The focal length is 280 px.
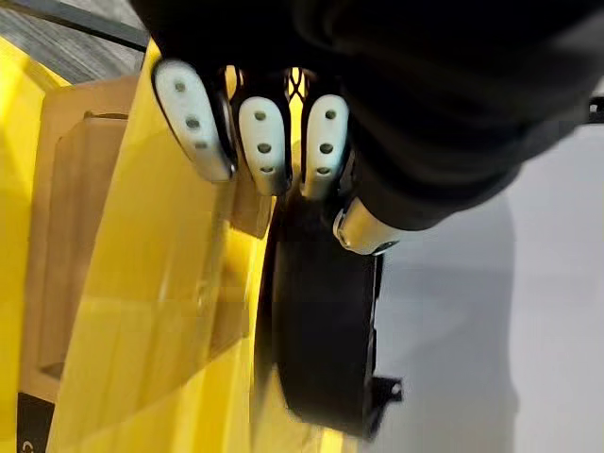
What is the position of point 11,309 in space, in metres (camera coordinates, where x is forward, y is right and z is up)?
(0.174, -0.186, -0.046)

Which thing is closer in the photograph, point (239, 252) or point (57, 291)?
point (239, 252)

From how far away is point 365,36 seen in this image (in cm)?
4.8

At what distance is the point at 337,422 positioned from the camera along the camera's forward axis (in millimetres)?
130

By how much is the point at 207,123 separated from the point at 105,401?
0.11 metres

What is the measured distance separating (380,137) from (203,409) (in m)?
0.13

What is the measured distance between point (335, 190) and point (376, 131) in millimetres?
44

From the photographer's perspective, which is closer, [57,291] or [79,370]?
[79,370]

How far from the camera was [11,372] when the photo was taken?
176 mm

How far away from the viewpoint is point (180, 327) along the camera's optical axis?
0.385 ft

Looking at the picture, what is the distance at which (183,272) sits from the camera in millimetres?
119

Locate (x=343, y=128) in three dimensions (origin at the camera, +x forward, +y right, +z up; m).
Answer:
(0.084, 0.010, 0.031)

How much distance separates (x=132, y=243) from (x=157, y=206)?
0.060 ft

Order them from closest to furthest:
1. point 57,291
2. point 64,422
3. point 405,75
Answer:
point 405,75, point 64,422, point 57,291

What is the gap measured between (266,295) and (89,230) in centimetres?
11.5

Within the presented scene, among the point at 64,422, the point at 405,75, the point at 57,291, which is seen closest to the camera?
the point at 405,75

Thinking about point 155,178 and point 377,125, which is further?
point 155,178

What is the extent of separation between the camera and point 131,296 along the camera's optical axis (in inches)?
4.34

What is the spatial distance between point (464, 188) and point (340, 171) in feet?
0.15

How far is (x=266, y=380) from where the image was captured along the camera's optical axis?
5.39 inches

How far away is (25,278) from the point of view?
0.584ft

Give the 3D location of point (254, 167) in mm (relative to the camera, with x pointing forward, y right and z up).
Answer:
(96, -19, 23)

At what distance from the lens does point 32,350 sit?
0.17 meters
